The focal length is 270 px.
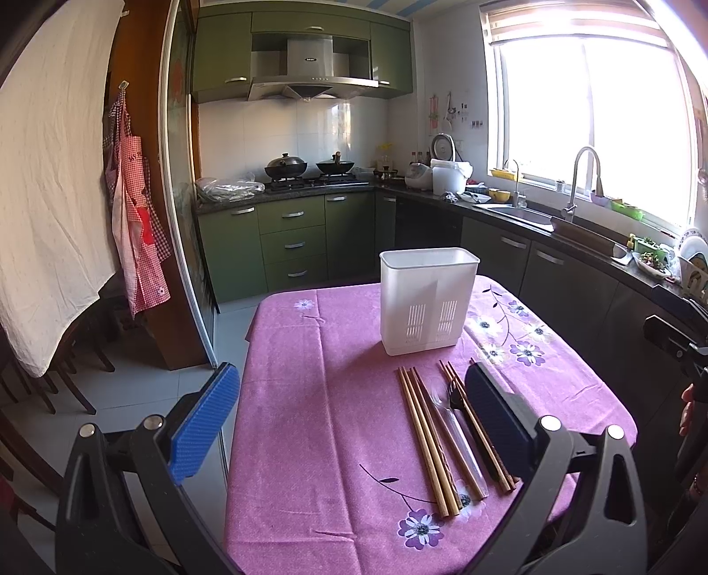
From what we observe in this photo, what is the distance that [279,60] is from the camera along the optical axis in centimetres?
159.4

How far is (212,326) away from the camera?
1.570 meters

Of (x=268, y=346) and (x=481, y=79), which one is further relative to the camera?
(x=481, y=79)

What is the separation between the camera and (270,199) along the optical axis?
1662 millimetres

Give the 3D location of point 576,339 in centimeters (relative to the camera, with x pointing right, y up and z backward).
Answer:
(84.4, -18.3, -74.8)

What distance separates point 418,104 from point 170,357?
8.428ft

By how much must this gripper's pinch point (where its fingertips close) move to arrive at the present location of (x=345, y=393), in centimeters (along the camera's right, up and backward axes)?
(-0.8, -11.0, -23.3)

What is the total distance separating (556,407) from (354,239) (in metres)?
1.865

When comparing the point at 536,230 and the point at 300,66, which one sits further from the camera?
the point at 300,66

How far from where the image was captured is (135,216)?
83.7 cm

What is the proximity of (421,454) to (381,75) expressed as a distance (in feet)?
7.765

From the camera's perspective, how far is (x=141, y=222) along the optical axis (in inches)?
33.88

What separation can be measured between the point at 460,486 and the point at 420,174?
5.570 ft

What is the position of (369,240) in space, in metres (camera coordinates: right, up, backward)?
(0.147, 0.387, -2.104)

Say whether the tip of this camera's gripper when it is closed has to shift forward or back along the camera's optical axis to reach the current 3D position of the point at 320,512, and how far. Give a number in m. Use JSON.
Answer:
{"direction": "forward", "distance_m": 0.079}

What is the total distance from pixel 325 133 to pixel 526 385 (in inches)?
93.47

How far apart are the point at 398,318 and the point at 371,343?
0.304 feet

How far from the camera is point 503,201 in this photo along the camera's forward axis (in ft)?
4.421

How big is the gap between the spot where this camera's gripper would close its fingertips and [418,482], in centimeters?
21.9

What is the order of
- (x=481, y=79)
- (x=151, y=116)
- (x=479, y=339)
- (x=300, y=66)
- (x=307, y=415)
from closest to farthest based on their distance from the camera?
1. (x=307, y=415)
2. (x=479, y=339)
3. (x=151, y=116)
4. (x=481, y=79)
5. (x=300, y=66)

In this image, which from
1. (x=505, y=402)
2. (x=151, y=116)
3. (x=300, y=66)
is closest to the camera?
(x=505, y=402)

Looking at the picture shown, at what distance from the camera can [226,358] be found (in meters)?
1.443

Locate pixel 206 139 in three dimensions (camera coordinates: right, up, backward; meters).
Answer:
(-1.152, 1.206, -1.710)

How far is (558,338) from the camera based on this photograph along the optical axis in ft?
1.405

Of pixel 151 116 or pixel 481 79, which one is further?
pixel 481 79

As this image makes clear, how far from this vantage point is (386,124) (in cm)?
227.5

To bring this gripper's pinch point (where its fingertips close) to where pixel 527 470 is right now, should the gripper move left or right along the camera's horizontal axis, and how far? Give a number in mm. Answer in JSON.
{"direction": "right", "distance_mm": 52}
